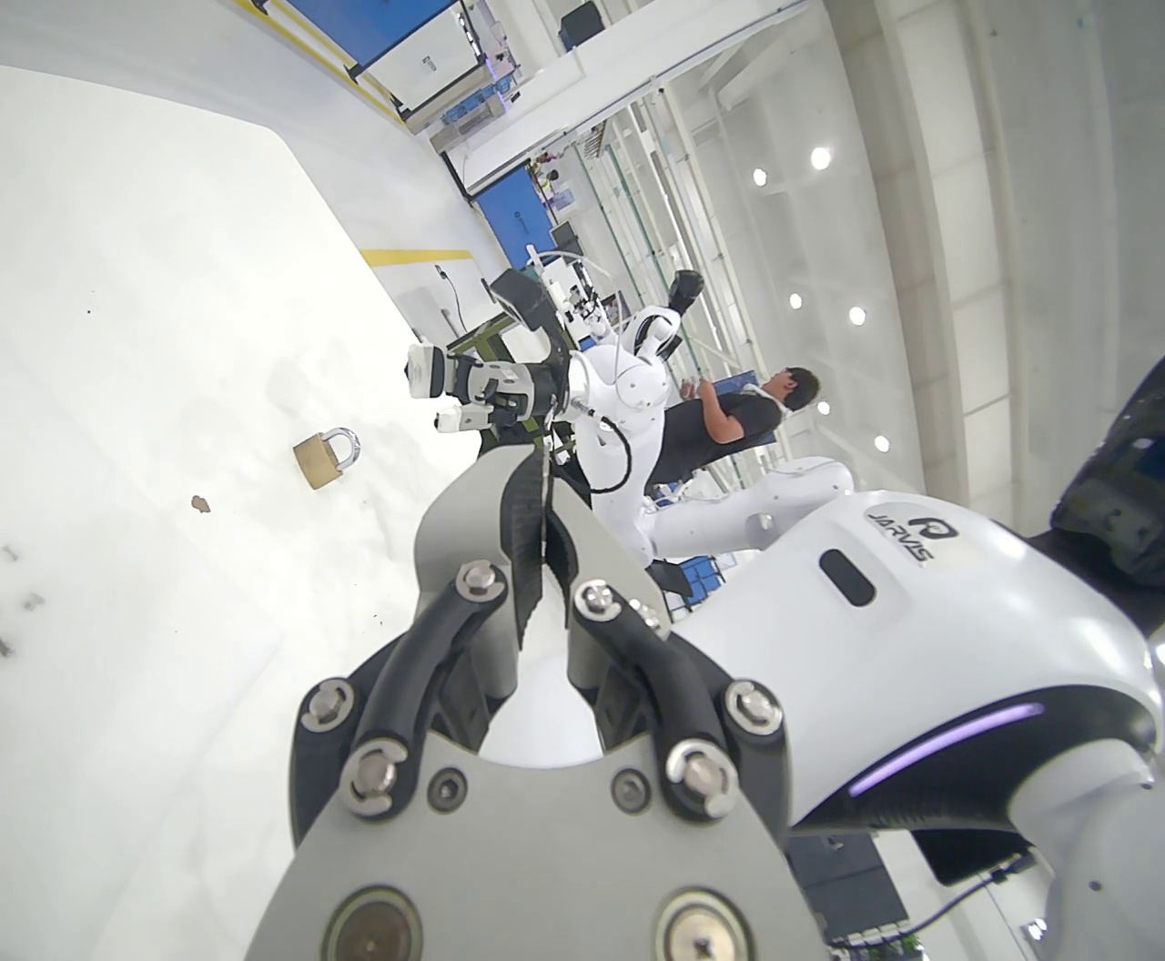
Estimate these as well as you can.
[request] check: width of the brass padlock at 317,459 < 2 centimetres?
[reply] No
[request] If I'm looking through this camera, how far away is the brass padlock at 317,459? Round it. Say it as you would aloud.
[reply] Forty centimetres
